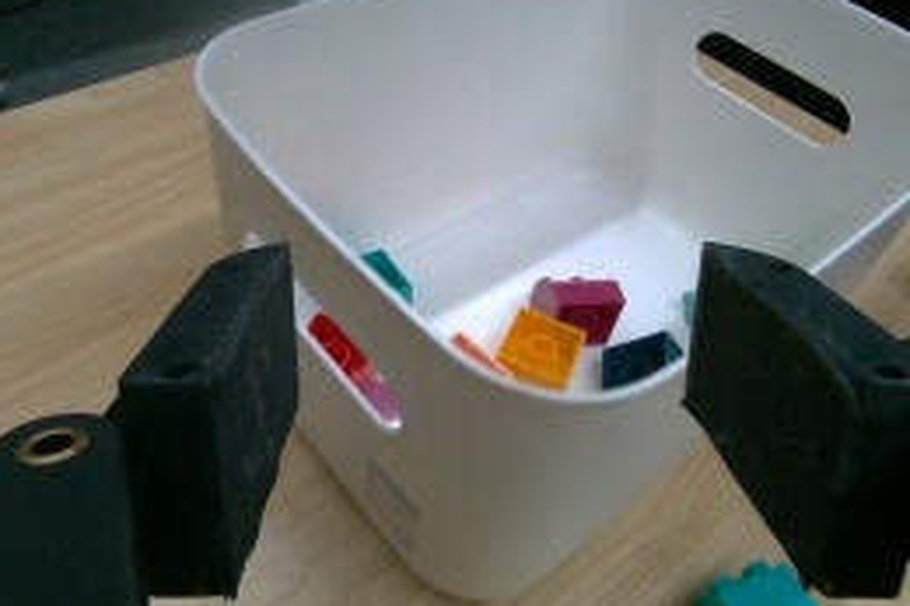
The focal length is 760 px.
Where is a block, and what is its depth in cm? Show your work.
Pixel: (547, 341)
Endpoints: (509, 337), (574, 363)
Size in pixels = √((574 - 509)² + (363 - 337)²) = 70 px
Actual size ≈ 3.1 cm
Depth = focal length · actual size / size in pixels = 760 · 3.1 / 70 = 33.7 cm
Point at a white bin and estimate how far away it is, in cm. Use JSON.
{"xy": [474, 120], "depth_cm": 37.1}
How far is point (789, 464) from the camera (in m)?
0.080
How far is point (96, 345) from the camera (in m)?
0.339
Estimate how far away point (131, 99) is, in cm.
46.4
